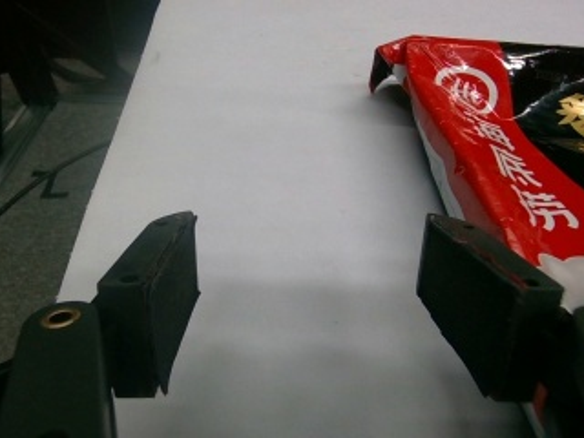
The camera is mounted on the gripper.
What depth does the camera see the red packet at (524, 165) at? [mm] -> It's about 146 millimetres away.
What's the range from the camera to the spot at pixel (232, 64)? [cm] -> About 22.0 centimetres.
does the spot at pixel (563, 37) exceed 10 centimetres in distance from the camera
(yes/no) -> yes
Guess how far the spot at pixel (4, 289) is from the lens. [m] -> Roughly 0.773 metres.
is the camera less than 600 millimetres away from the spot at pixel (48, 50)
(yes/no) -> no
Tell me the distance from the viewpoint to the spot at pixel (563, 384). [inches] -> Roughly 2.6 inches from the viewpoint.
